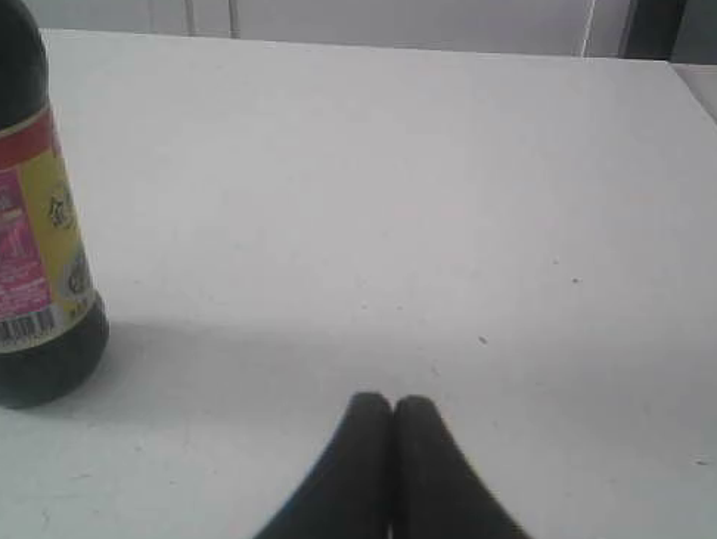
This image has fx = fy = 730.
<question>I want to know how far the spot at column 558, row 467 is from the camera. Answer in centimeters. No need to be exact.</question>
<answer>Roughly 30 cm.</answer>
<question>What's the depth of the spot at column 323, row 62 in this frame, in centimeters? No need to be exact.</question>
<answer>Roughly 65 cm.</answer>
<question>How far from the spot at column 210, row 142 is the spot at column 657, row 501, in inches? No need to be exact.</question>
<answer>Roughly 15 in.</answer>
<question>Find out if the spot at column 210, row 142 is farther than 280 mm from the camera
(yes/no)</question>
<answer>Yes.</answer>
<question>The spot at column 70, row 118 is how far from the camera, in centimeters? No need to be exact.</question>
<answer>Roughly 55 cm.</answer>
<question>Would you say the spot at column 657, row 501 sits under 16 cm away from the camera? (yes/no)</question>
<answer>No.</answer>
